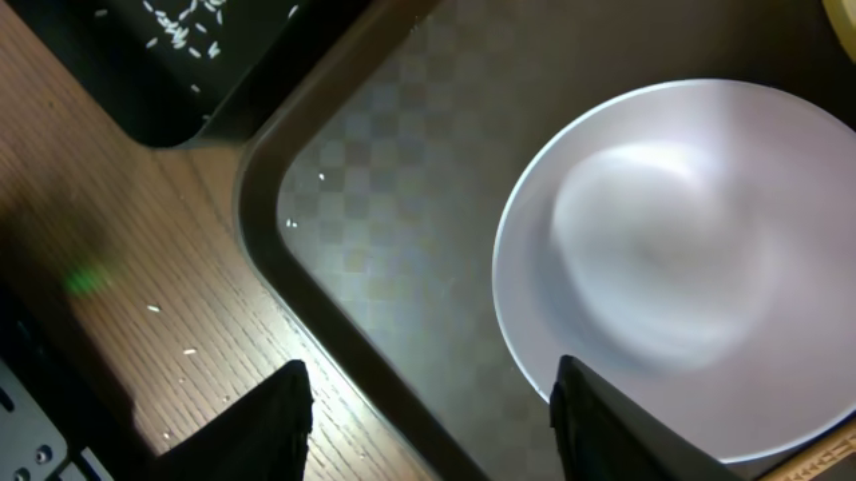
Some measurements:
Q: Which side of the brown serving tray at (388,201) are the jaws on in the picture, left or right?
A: right
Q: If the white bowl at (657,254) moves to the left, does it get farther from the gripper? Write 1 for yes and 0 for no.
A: 0
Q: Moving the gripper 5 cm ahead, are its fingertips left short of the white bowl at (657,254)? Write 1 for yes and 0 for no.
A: 1
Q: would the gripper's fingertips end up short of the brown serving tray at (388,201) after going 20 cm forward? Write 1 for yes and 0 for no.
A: 0
